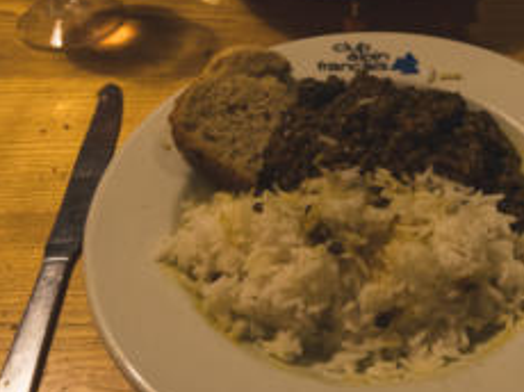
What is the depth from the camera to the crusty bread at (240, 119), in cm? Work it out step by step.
Edges: (267, 48), (208, 182)
Physical size across the line of sight ≈ 7.7 cm
Size in the image = √((267 - 208)² + (182 - 48)²) = 146 px
Focal length ≈ 930 px
Distance from the camera = focal length · physical size / size in the image = 930 · 7.7 / 146 = 49.0 cm
